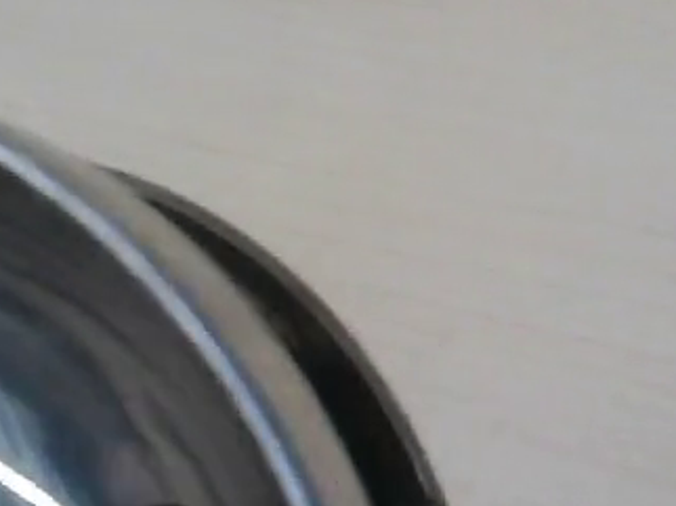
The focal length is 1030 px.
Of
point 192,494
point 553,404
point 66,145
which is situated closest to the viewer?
point 192,494

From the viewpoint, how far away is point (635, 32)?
0.194 m

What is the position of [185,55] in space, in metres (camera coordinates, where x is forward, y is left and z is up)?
(0.211, 0.031, 0.040)

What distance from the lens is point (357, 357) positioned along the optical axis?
0.191 m

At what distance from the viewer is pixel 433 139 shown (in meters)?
0.197

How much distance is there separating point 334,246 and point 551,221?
0.131 ft

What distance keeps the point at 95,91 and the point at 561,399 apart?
0.111m

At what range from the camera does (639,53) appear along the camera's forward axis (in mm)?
193

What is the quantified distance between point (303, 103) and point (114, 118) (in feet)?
0.129

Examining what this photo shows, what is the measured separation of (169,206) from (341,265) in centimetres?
3.7

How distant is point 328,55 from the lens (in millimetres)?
205

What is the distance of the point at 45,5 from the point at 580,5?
110 millimetres

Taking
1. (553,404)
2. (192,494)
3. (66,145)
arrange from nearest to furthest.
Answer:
1. (192,494)
2. (553,404)
3. (66,145)

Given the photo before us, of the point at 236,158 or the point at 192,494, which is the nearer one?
the point at 192,494

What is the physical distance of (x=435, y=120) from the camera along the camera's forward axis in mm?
198

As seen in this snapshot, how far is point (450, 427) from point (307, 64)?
3.00 inches

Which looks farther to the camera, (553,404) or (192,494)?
(553,404)

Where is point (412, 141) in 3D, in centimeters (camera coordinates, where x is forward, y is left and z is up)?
(19.8, -1.4, 2.1)

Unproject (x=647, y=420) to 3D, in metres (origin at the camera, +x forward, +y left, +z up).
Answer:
(0.177, -0.053, -0.029)

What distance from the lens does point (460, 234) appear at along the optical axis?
0.191 metres

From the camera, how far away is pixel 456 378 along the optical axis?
0.185 m

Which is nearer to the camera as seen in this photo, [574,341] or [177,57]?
[574,341]

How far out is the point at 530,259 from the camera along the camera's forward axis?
18.8 cm
